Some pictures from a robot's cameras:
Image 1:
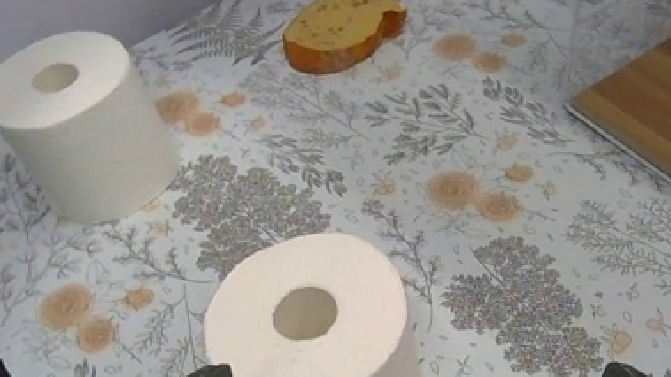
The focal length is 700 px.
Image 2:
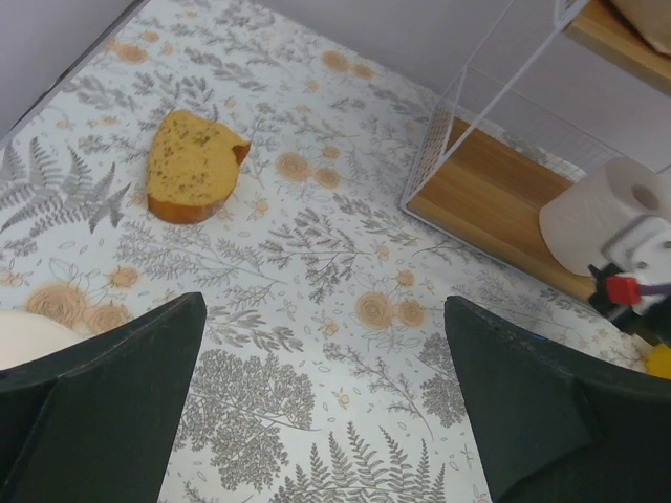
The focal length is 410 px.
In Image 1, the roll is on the left.
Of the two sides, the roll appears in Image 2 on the right.
